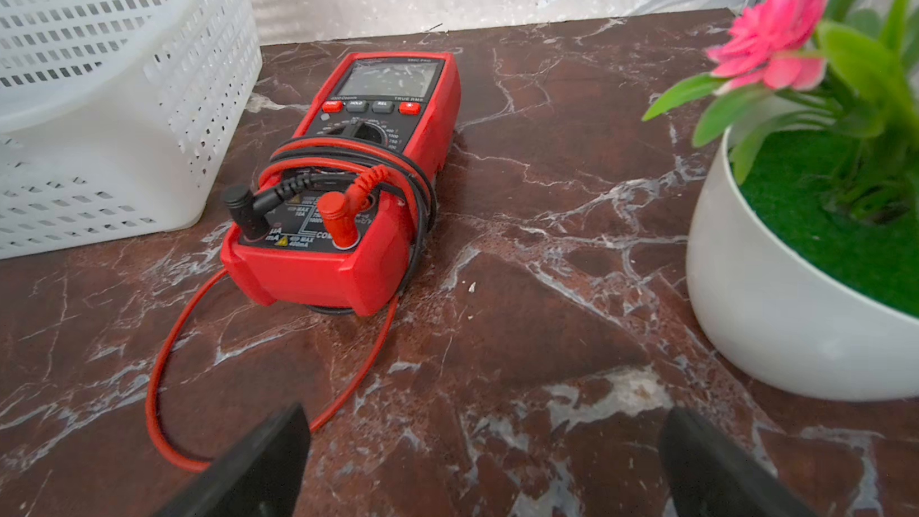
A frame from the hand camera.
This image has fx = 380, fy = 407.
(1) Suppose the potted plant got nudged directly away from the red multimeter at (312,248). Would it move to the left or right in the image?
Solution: Right
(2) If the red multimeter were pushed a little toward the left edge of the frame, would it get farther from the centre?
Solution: Yes
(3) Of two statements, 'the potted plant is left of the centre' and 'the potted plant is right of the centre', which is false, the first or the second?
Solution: The first
